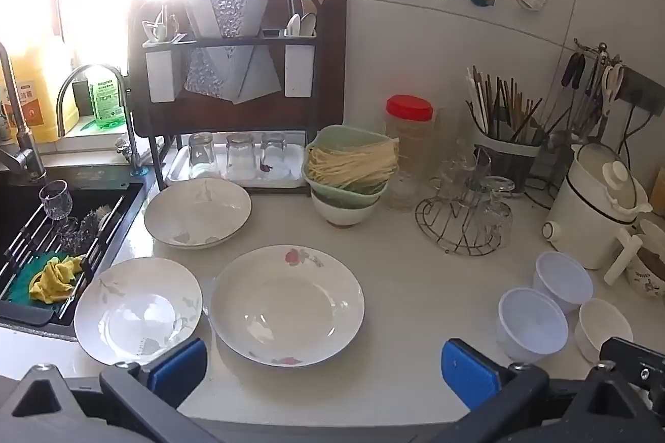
how far apart the leaf-patterned plate at 141,307 and the yellow cloth at 50,286
(Unit: mm) Format: JSON

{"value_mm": 254}

Is the breadth of the rose-patterned plate at 284,305 smaller than 400 mm? Format: JSON

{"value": true}

Estimate the camera's range to the rose-patterned plate at 284,305. (Unit: mm) Format: JSON

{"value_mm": 517}

